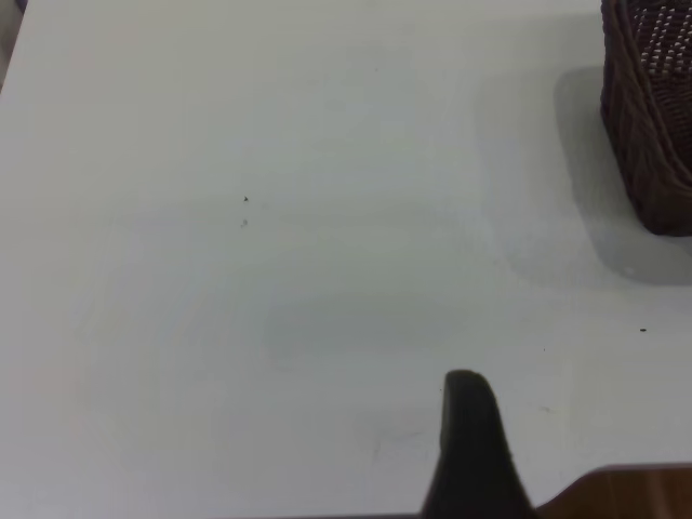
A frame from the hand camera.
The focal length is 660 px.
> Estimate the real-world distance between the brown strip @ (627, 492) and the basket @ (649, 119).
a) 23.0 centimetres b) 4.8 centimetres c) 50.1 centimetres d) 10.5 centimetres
a) 23.0 centimetres
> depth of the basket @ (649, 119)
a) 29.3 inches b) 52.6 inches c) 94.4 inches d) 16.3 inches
d) 16.3 inches
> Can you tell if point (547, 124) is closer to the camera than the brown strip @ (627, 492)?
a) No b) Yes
a) No
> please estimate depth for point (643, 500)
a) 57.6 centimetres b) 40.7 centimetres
b) 40.7 centimetres
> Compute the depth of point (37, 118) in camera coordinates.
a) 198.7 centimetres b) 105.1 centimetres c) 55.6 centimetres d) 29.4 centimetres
c) 55.6 centimetres
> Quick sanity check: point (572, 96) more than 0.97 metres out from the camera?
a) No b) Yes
a) No
